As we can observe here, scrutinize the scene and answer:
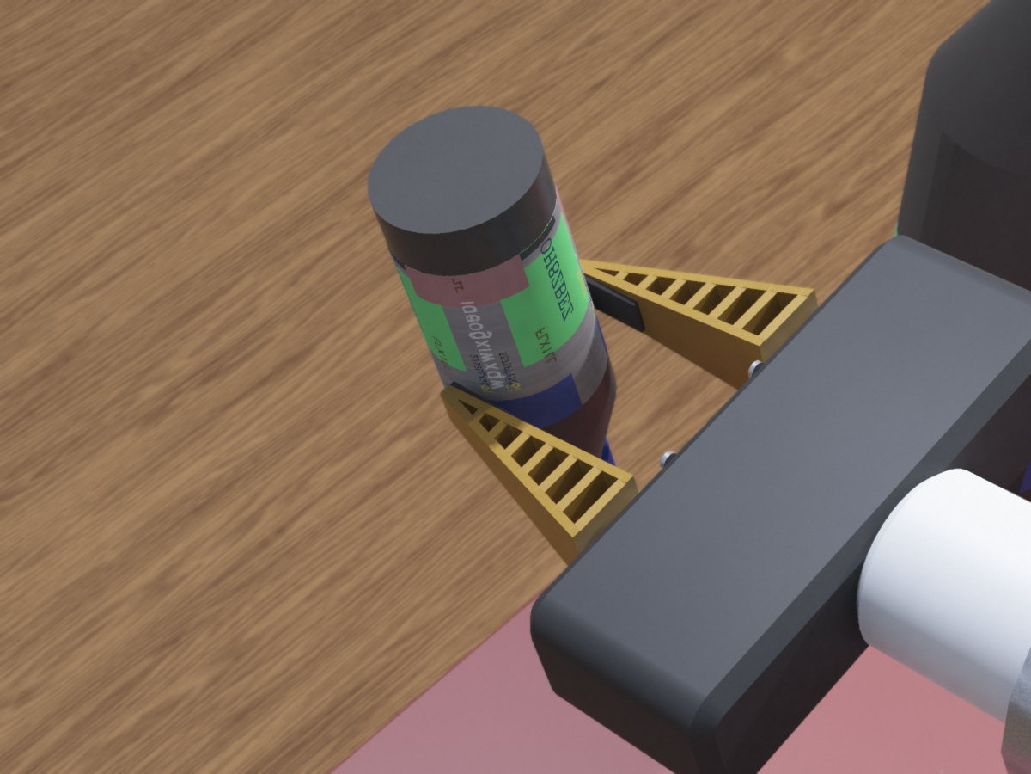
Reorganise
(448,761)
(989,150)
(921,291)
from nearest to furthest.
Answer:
1. (921,291)
2. (989,150)
3. (448,761)

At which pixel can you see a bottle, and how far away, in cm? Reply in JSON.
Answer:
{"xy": [496, 270], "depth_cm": 55.3}

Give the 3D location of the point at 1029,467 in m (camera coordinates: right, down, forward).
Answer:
(0.213, 0.033, 0.927)

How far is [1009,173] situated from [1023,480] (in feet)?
0.610

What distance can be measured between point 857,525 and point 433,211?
0.129 metres

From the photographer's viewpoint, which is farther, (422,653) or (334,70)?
(334,70)

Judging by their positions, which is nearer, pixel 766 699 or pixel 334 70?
pixel 766 699

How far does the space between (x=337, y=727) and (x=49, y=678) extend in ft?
0.784

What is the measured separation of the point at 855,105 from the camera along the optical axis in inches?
87.35

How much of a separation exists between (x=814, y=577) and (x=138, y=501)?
1.463m

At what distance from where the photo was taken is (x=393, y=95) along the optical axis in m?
2.227

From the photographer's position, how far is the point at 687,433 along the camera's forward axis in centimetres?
196.1

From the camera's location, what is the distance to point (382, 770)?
0.903m

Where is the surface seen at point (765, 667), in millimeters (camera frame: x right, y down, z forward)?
(56, 62, 497)

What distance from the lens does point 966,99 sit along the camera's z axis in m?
0.796

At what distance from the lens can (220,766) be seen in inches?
69.02

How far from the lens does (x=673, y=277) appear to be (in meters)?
0.591

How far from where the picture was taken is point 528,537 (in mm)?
1891
